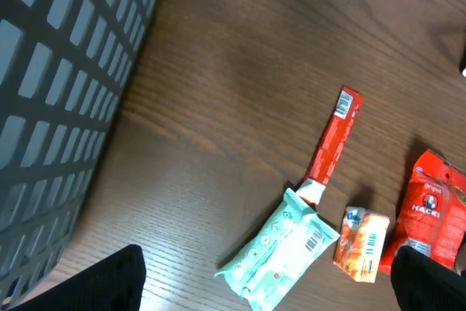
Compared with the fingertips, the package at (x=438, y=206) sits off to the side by 20.0 cm to the right.
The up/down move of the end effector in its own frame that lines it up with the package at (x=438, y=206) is 12.3 cm down.
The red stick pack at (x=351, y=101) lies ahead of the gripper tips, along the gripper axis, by 28.0 cm.
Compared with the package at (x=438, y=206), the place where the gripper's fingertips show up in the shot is lower.
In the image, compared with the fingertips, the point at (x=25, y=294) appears lower.
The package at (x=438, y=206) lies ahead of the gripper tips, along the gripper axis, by 20.4 cm.
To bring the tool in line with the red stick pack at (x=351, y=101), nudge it right.
